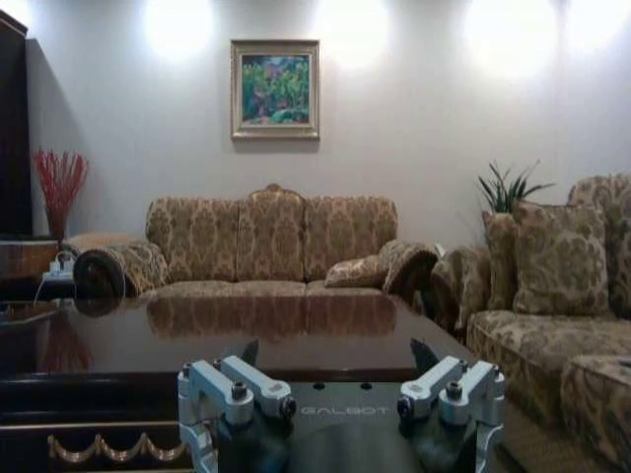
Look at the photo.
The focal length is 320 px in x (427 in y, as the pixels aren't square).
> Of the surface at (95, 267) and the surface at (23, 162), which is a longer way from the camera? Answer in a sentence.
Comparing the surface at (95, 267) with the surface at (23, 162), the object at greater depth is the surface at (23, 162).
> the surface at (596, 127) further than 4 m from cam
No.
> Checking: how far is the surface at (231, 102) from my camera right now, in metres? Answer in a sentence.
The range from the camera to the surface at (231, 102) is 2.8 m.
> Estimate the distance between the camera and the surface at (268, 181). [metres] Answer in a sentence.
Relative to the camera, the surface at (268, 181) sits at a depth of 2.9 m.
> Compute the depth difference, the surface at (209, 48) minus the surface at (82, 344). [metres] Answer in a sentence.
The range offset of the surface at (209, 48) beyond the surface at (82, 344) is 1.9 m.
